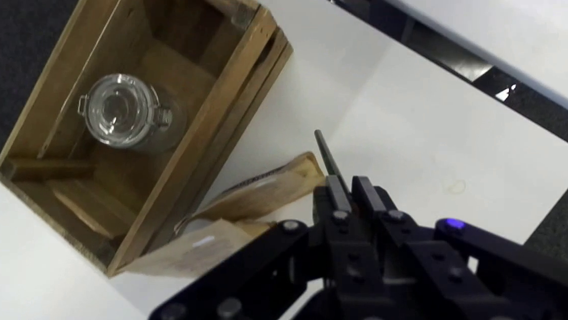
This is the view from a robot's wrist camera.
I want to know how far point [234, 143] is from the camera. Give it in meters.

Roughly 0.514 meters from the viewpoint.

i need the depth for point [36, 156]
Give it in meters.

I'd say 0.478 meters.

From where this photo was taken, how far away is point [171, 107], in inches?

The camera is 19.7 inches from point [171, 107].

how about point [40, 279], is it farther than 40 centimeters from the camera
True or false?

True.

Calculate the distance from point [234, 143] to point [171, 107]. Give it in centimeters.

Roughly 10.4 centimeters.

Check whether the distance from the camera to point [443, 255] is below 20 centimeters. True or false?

True.

